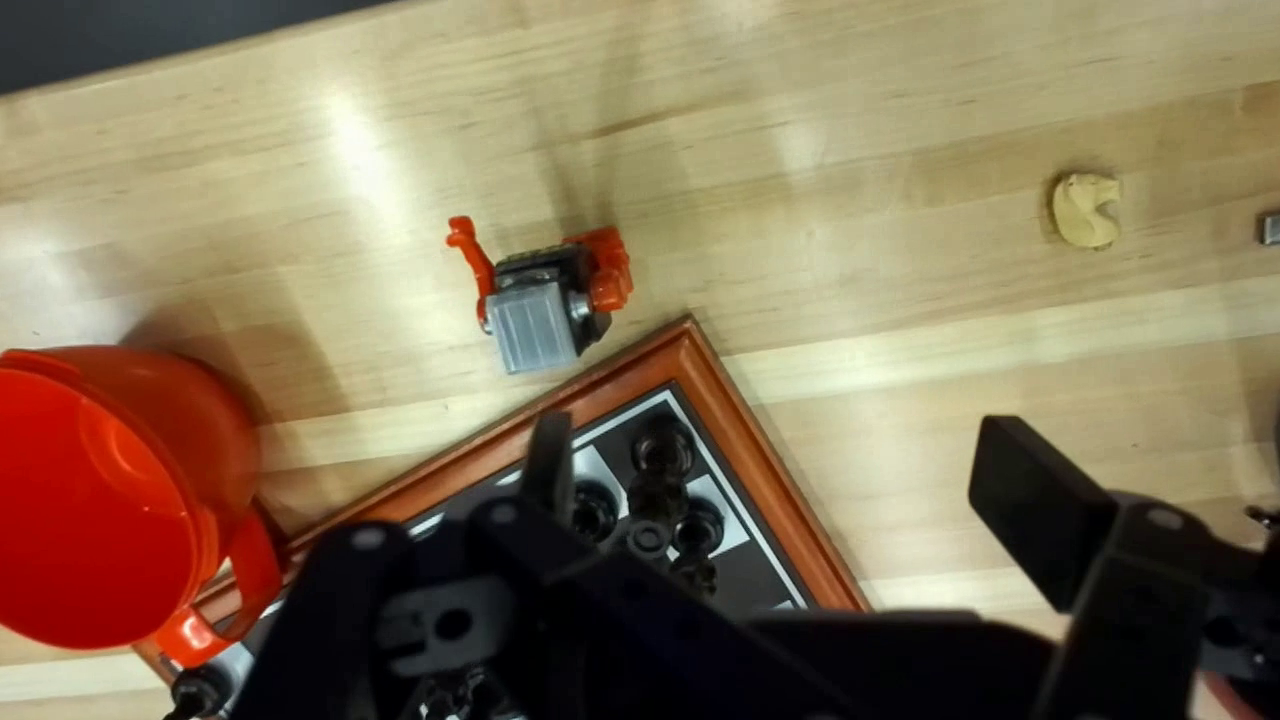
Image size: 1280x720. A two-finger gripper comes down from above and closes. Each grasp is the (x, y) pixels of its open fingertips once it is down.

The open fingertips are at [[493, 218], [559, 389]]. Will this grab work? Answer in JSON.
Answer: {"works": true}

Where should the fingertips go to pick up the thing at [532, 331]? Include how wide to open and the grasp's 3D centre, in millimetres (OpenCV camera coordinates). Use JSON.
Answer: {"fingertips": [[539, 206], [579, 385]], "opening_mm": 69, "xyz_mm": [-30, -22, 273]}

